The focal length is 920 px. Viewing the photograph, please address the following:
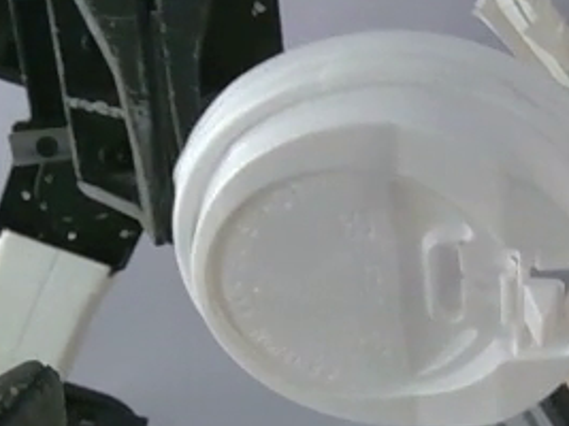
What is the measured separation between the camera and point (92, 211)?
377 millimetres

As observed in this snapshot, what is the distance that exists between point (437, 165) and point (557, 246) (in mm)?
26

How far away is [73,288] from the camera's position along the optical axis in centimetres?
41.1

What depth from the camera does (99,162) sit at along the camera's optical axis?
25.4cm

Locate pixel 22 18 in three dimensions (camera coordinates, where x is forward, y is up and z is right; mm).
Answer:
(261, 53, -71)

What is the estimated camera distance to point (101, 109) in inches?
9.81

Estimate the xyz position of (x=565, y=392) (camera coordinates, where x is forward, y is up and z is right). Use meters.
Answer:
(0.759, -0.153, 0.239)

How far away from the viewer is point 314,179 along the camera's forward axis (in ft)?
0.51

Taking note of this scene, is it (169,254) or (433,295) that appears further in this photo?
(169,254)

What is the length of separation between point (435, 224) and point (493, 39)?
652 millimetres

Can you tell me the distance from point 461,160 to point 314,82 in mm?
28

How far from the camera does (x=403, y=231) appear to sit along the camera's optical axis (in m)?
0.16

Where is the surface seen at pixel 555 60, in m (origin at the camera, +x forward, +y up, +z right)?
(0.638, 0.107, 0.191)

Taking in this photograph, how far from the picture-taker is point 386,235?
0.16 meters

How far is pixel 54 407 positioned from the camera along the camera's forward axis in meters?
0.14

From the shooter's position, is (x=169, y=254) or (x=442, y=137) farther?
(x=169, y=254)

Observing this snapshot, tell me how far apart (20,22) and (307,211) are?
13.8cm

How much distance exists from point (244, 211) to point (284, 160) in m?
0.01

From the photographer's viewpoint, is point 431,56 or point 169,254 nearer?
point 431,56

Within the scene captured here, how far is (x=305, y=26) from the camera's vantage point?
2.488 ft

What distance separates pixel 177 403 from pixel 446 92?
0.76 meters
